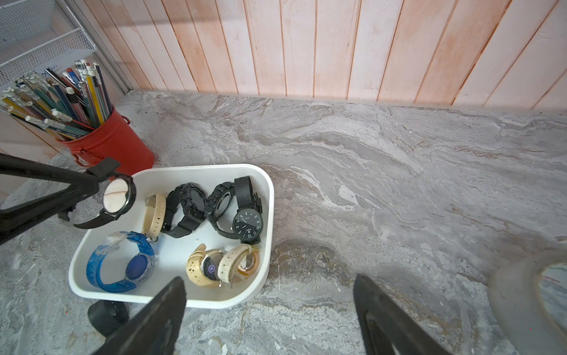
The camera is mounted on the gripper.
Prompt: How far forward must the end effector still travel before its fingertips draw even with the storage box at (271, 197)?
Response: approx. 0.147 m

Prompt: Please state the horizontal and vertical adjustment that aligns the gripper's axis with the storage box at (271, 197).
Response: left by 0.003 m, then down by 0.045 m

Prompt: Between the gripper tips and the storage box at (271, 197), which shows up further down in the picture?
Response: the gripper tips

